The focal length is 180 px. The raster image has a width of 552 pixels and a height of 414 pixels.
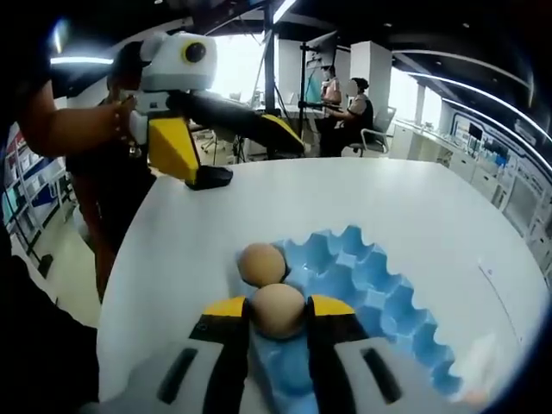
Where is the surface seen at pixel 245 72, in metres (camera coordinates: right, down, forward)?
(-0.705, -2.992, 2.939)

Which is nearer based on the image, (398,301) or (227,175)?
(398,301)

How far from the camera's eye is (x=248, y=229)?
24.4cm

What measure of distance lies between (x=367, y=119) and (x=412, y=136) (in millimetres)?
1239

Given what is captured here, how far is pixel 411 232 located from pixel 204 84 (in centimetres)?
34.9

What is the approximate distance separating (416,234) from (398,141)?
3.069m

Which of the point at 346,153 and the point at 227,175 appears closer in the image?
the point at 227,175

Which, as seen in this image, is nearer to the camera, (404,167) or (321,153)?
(404,167)

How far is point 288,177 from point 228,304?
0.314m

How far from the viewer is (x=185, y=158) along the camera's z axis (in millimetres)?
93

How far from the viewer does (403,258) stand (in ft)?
0.652

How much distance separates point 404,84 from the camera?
338.5cm

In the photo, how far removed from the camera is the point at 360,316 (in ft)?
0.382

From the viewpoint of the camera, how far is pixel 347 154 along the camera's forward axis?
6.636 feet

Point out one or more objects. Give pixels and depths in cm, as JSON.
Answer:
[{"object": "blue egg tray", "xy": [371, 280], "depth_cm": 15.4}, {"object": "brown egg", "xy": [278, 310], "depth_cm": 9.5}]

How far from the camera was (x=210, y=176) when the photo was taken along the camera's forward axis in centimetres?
32.8

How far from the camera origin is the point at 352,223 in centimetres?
25.7

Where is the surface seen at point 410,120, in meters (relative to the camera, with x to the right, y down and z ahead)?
(4.226, -2.968, 4.073)
